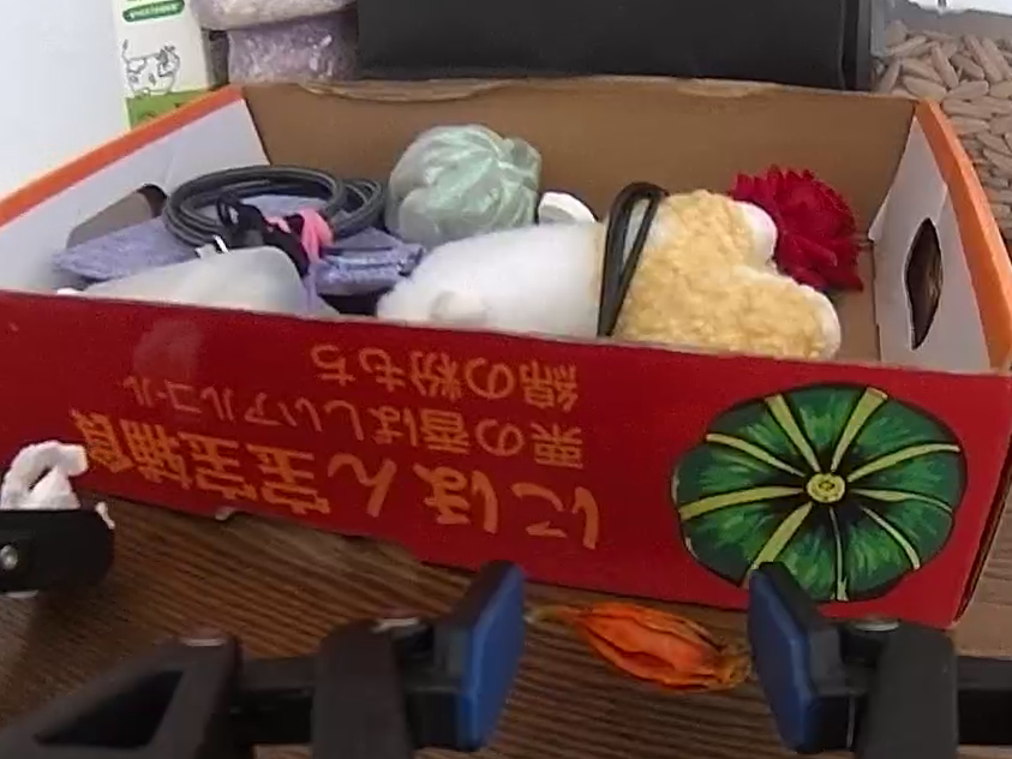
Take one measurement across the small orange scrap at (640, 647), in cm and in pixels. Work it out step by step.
True size ≈ 1.6 cm
Endpoints: (630, 678), (653, 608)
Size in pixels = sqrt((653 - 630)^2 + (678 - 608)^2) = 74 px
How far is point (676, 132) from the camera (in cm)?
36.3
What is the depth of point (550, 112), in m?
0.370
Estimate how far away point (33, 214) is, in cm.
27.2
